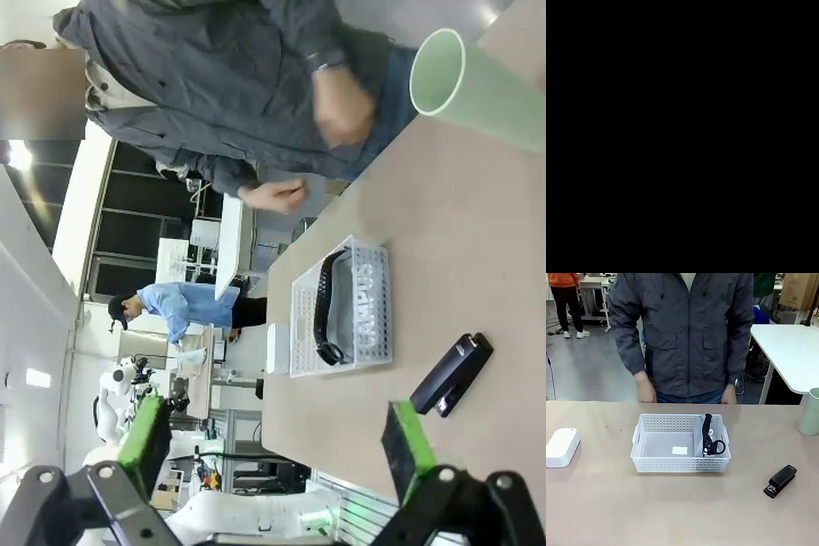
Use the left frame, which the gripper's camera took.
**Question:** How far does the stapler at pixel (450,373) lie from the point of view of this shot? No need to be exact. Tell me briefly.
**Answer:** Looks like 0.43 meters.

**Question:** Report the depth value at the surface at (426,58). No need to be exact. Tell me briefly.
**Answer:** 0.35 meters.

**Question:** i need the depth for the surface at (320,22)
No need to be exact. Tell me briefly.
**Answer:** That's 0.57 meters.

**Question:** With the surface at (352,496) as zero, what's the depth of the surface at (191,193)? No need to be exact. Tell me briefly.
**Answer:** By about 6.24 meters.

**Question:** camera to the surface at (403,223) distance pls
No need to be exact. Tell me briefly.
**Answer:** I'd estimate 0.64 meters.

